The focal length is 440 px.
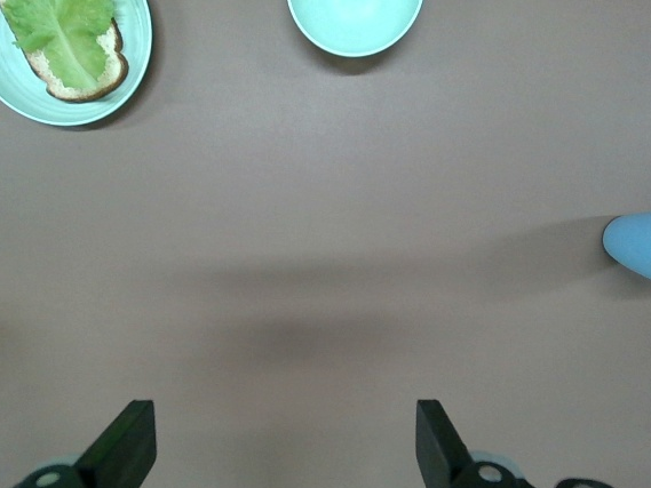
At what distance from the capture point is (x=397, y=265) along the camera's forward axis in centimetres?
52.9

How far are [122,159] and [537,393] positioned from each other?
1.898 feet

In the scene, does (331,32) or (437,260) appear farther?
(437,260)

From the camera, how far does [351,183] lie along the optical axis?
51.2 cm

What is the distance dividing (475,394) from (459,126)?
0.33 m

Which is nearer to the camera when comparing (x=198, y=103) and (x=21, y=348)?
(x=198, y=103)

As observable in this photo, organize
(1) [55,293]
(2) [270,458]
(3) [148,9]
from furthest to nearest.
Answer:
1. (2) [270,458]
2. (1) [55,293]
3. (3) [148,9]

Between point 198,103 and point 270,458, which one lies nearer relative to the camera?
point 198,103

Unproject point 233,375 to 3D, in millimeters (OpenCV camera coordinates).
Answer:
(-114, 164, 551)

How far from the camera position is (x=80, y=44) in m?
0.45

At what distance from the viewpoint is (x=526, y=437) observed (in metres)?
0.57

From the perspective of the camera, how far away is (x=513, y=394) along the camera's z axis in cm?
56.1

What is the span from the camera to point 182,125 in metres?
0.50

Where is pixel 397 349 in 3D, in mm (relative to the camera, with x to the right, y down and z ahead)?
(88, 129, 548)

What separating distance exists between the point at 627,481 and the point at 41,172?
0.83m

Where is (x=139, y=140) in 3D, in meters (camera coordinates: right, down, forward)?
(-0.213, -0.119, 0.499)

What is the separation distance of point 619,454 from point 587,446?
0.04 metres

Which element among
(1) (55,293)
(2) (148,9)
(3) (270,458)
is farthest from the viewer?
(3) (270,458)

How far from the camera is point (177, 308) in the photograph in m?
0.54

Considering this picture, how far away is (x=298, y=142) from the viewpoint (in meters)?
0.50

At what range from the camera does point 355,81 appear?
49.2 cm

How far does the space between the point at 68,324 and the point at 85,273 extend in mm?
70
